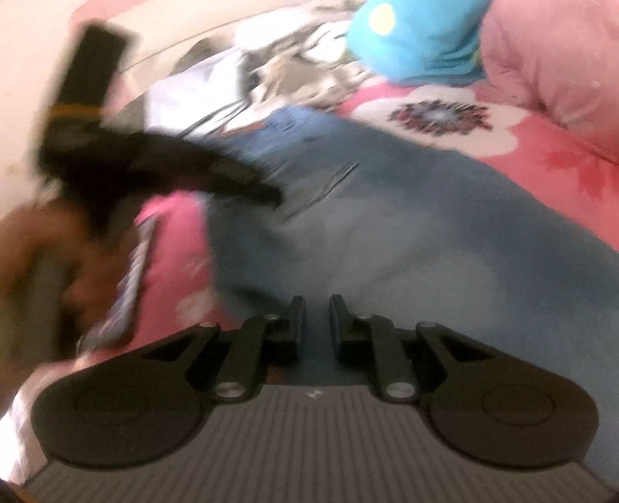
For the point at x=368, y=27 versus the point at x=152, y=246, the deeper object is the point at x=368, y=27.
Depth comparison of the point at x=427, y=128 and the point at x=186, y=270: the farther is the point at x=427, y=128.
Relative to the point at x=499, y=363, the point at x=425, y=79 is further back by 12.4 inches.
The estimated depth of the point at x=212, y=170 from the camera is 5.5 inches.
